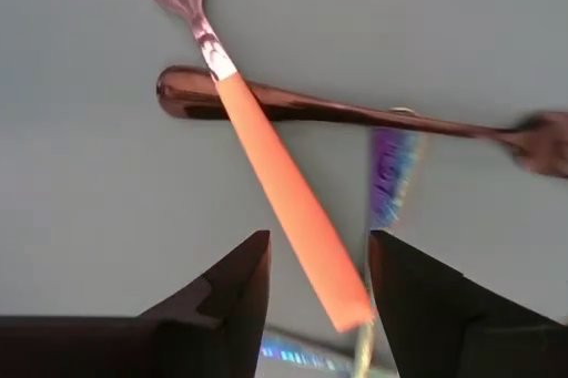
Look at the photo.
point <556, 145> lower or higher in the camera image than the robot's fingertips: Higher
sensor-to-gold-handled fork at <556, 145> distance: 5 in
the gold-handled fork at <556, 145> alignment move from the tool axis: Right by 4 in / up by 1 in
